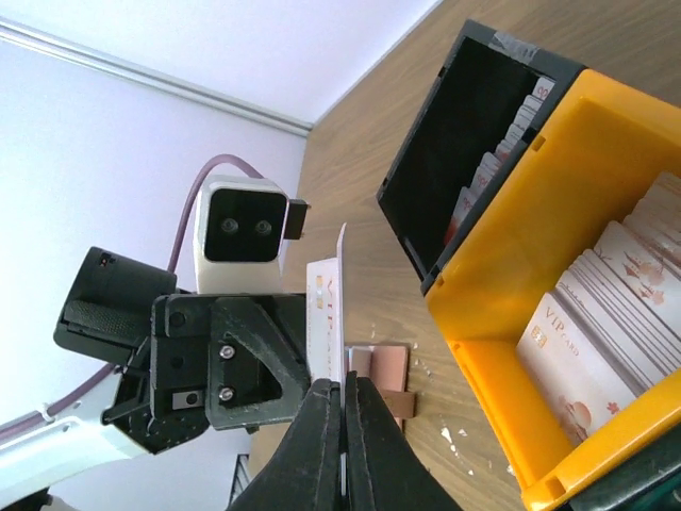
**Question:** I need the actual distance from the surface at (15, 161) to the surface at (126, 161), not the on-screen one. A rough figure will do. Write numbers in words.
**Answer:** Eighteen centimetres.

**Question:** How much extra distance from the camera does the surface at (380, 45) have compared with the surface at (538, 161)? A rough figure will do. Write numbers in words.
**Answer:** Forty-one centimetres.

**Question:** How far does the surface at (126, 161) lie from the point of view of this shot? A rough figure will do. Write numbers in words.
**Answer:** Eighty centimetres.

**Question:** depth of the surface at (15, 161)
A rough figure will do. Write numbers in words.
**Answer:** Seventy-three centimetres.

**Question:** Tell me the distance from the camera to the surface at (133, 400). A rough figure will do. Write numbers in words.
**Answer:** Thirty-one centimetres.

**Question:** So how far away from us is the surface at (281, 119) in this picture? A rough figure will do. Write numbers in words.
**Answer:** Ninety centimetres.

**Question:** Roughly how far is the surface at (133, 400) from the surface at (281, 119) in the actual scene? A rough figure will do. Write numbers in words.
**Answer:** Seventy-one centimetres.

